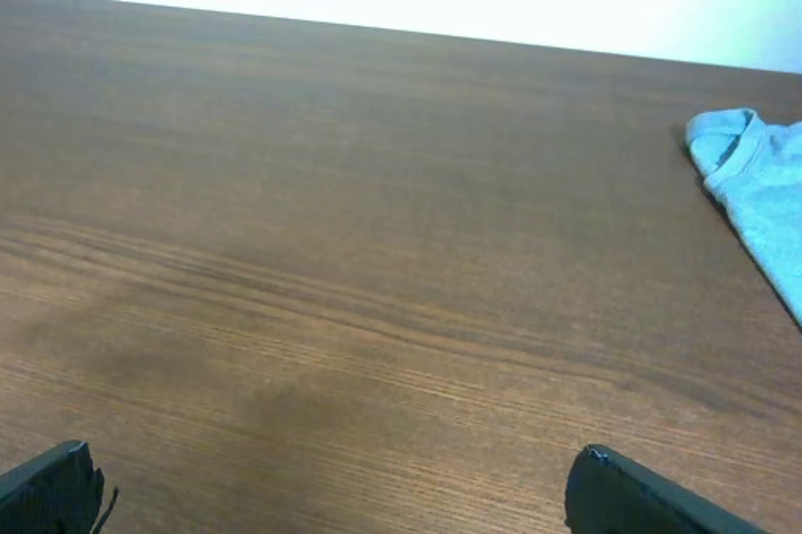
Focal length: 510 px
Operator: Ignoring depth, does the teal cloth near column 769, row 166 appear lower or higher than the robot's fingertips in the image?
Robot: higher
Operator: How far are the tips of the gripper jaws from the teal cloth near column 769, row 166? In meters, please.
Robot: 0.440 m
